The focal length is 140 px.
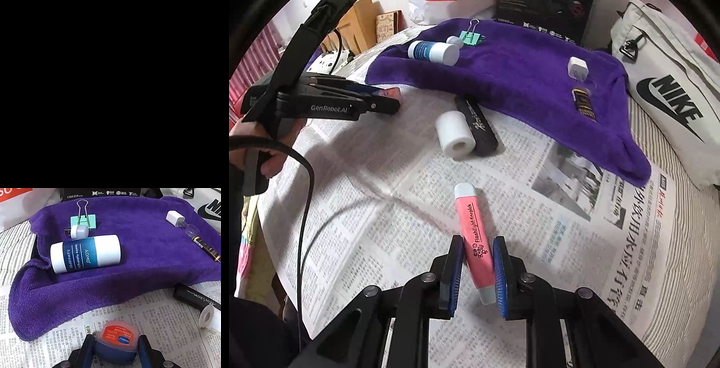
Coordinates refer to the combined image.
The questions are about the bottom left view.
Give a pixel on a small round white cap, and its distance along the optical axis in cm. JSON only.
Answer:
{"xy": [79, 231], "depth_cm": 18.4}

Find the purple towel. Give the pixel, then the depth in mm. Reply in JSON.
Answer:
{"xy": [140, 249], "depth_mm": 191}

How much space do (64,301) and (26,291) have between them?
0.121ft

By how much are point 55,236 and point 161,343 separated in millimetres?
205

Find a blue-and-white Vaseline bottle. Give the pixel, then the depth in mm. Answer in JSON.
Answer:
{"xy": [85, 254], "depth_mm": 140}

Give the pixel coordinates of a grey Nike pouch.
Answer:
[213,201]

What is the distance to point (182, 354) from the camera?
108 millimetres

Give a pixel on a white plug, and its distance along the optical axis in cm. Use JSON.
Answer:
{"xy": [173, 216], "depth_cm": 24.2}

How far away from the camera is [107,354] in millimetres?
96

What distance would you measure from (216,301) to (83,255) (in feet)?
0.623

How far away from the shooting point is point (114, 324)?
0.368ft

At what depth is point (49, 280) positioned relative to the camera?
0.135 m

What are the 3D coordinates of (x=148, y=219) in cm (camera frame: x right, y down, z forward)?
(7.5, -12.2, 25.5)

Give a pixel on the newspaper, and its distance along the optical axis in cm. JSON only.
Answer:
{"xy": [140, 309], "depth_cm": 14.0}

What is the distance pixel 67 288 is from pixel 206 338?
0.526ft

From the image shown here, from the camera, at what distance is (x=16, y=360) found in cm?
9.6

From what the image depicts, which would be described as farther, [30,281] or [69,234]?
[69,234]

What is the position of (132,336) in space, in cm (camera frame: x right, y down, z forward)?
(1.8, 4.8, 10.4)

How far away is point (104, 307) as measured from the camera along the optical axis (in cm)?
14.0

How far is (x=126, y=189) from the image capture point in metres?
0.322

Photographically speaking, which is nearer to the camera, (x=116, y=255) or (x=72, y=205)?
(x=116, y=255)

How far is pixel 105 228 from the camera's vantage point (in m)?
0.222

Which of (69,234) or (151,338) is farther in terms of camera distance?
(69,234)
